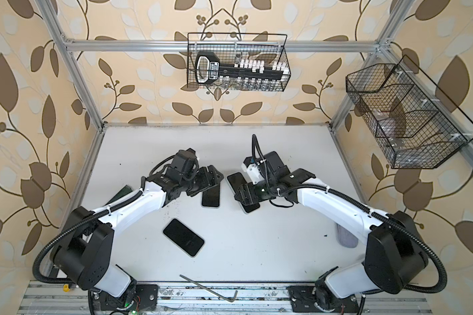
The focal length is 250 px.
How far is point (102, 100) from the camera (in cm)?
115.9
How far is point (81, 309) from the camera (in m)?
0.737
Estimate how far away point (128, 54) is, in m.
0.981
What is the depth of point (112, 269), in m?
0.557
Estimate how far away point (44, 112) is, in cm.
84.3
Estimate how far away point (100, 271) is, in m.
0.463
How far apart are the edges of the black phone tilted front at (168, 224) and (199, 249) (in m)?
0.143
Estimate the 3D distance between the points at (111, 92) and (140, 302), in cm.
84.8
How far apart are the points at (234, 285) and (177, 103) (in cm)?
78.7
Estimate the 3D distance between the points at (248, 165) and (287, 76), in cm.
33.9
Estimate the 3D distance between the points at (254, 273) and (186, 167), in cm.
43.3
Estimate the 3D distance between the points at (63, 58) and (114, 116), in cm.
34.3
